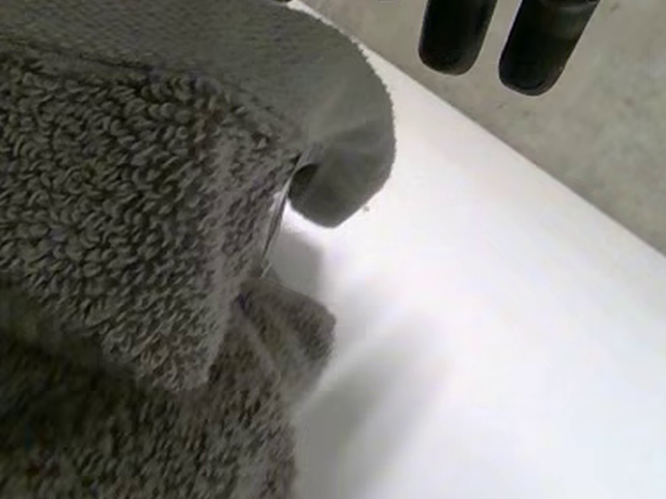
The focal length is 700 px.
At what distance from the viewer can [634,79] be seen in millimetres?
606

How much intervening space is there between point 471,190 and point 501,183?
0.166 ft

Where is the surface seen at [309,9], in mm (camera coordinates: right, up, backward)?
(-24, 242, -706)

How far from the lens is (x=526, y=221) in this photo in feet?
1.780

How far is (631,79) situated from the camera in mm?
607

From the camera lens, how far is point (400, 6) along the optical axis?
2.197 feet

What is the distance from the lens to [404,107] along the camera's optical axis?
1.995 ft

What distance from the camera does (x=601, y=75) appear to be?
0.616 meters

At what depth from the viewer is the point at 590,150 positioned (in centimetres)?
63.4

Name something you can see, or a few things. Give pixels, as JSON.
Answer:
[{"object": "towel", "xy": [39, 357]}]

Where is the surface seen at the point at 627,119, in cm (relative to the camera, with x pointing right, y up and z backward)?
(24.4, 10.9, -61.6)

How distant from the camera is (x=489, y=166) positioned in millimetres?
597
